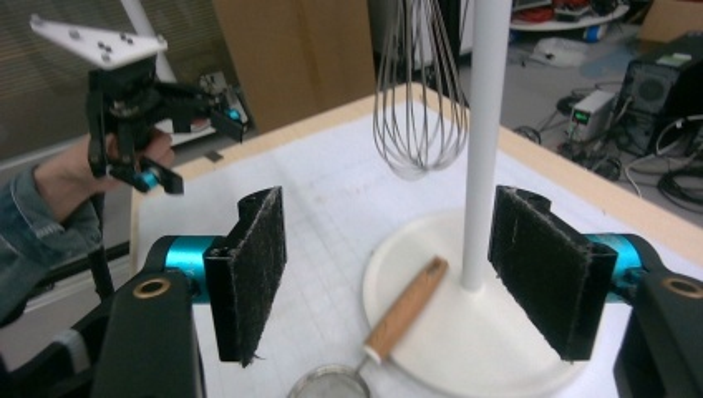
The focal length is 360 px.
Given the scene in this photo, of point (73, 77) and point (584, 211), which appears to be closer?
point (584, 211)

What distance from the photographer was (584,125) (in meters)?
1.482

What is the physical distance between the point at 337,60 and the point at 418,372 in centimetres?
187.7

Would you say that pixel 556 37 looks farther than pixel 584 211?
Yes

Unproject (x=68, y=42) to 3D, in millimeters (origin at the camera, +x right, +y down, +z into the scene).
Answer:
(-233, -128, 294)

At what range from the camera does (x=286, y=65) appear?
1843mm

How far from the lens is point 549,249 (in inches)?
2.94

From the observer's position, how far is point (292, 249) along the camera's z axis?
428mm

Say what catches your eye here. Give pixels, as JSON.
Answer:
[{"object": "whisk", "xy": [420, 106]}]

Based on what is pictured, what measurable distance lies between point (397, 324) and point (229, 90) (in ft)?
7.402

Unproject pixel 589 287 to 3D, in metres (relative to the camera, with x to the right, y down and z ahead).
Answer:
(0.043, 0.016, 0.065)

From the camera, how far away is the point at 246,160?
0.606 metres

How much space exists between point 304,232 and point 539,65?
2331mm

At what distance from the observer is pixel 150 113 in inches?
13.83

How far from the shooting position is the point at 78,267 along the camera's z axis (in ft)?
4.536

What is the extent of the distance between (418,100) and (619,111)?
119.5cm

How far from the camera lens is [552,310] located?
74 millimetres

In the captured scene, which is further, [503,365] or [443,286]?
[443,286]
